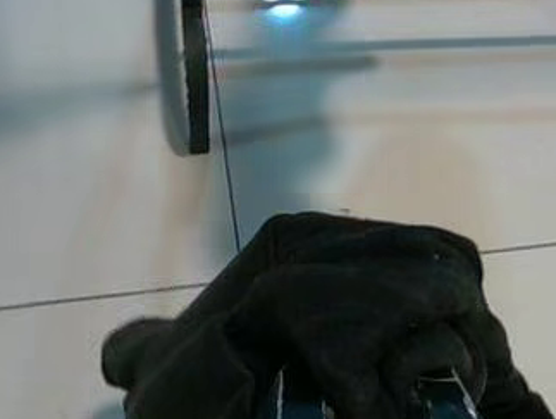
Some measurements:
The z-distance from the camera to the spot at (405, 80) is 0.978 metres.
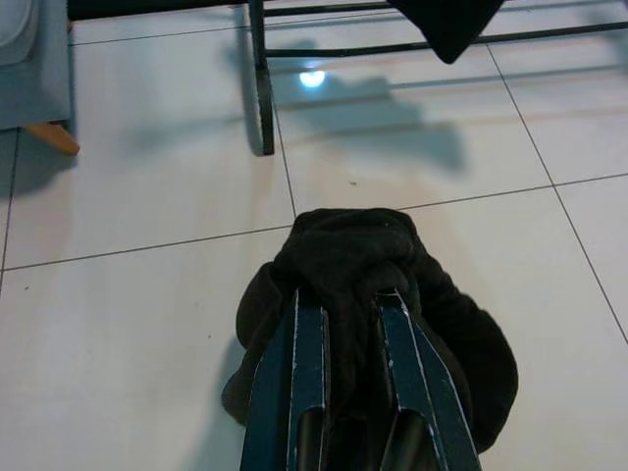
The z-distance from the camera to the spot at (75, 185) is 0.848 metres.
